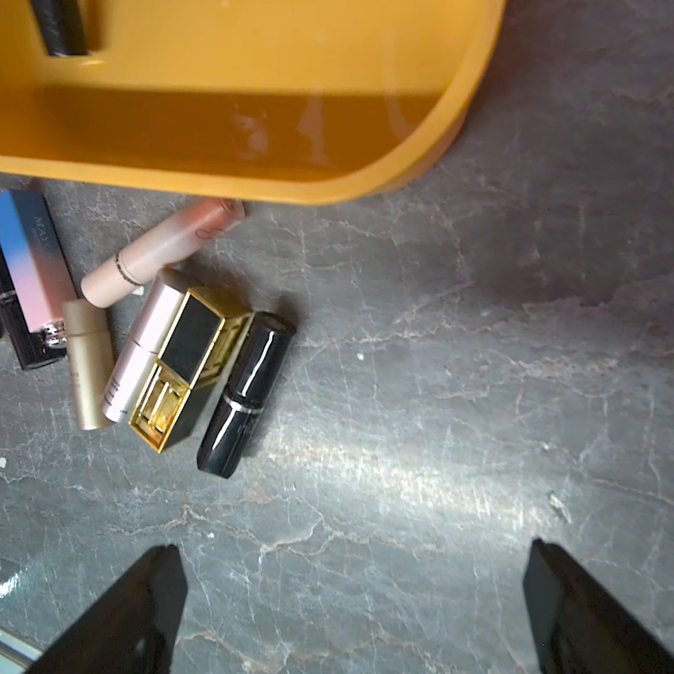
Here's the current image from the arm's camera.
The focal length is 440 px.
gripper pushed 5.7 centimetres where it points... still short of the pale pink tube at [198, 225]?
Yes
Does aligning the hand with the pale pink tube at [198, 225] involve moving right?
No
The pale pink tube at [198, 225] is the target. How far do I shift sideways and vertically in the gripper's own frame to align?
6.9 centimetres left, 3.6 centimetres up
